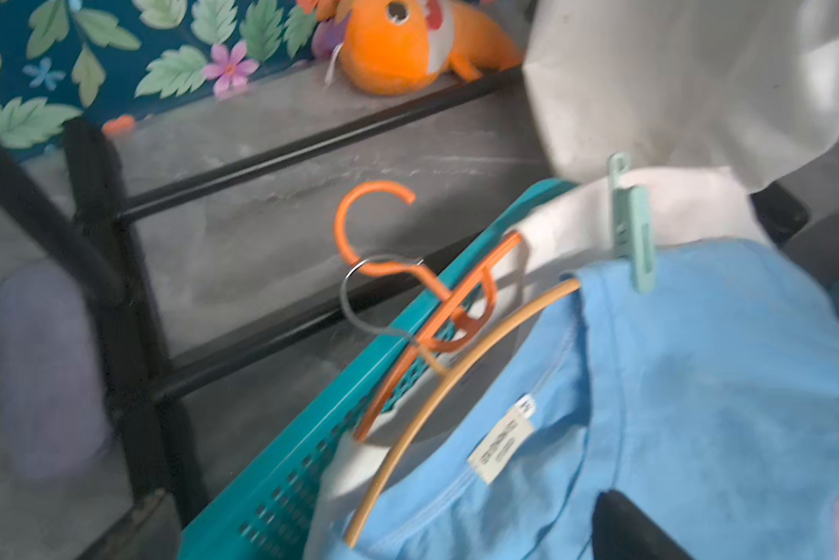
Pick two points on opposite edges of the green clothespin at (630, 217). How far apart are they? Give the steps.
Physical size ≈ 7.8 cm
Edge pixels: (624, 154), (639, 291)
Size in the image = √((639 - 624)² + (291 - 154)²) = 138 px
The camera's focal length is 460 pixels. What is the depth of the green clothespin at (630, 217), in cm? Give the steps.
Distance = focal length × physical size / size in the image = 460 × 7.8 / 138 = 26.0 cm
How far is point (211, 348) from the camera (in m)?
0.36
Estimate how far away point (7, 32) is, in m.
0.38
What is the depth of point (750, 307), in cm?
27.2
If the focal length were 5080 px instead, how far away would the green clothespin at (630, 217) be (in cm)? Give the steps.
Distance = focal length × physical size / size in the image = 5080 × 7.8 / 138 = 287.1 cm
